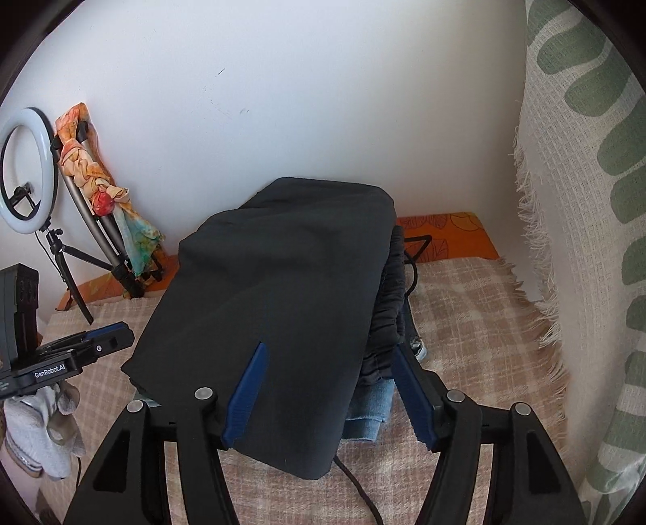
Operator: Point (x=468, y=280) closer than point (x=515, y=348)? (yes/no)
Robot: no
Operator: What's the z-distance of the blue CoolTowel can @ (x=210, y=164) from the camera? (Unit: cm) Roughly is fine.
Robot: I can't spot any blue CoolTowel can.
